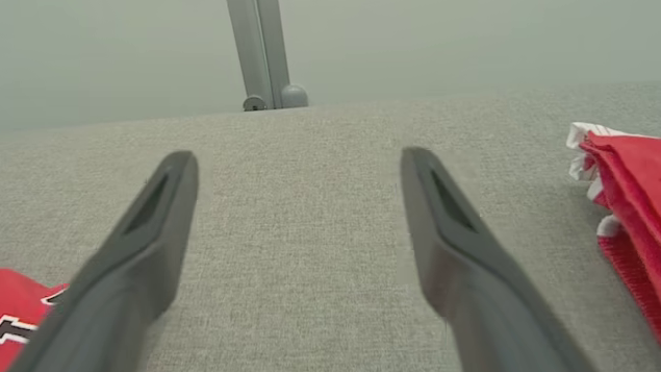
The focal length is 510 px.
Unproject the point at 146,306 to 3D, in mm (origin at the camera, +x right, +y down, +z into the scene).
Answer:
(-30, 19, 82)

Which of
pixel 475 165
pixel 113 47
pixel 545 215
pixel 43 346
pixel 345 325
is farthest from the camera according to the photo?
pixel 113 47

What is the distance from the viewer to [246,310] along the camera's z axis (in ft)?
0.915

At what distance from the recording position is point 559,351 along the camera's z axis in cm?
7.0

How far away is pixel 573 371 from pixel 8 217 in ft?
1.289

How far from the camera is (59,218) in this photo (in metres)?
0.350

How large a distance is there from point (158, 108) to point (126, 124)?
0.339m

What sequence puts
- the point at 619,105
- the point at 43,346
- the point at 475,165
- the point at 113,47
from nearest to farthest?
the point at 43,346 < the point at 475,165 < the point at 619,105 < the point at 113,47

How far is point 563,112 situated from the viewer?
427 mm

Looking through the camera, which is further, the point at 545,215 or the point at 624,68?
the point at 624,68

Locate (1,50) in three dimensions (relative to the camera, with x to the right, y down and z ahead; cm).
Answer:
(-52.0, -21.1, 74.3)

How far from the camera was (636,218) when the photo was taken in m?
0.252

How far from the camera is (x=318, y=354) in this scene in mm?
256

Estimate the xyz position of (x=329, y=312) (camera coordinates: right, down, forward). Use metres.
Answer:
(-0.001, 0.064, 0.275)

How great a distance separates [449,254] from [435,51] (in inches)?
27.72

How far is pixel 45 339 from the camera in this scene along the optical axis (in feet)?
0.216

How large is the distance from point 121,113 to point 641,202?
2.454 feet

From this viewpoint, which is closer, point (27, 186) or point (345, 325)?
point (345, 325)

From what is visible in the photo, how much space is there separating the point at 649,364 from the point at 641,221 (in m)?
0.061

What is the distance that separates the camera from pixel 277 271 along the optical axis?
0.297 meters

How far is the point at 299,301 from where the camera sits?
280 millimetres

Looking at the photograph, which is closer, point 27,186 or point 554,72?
point 27,186
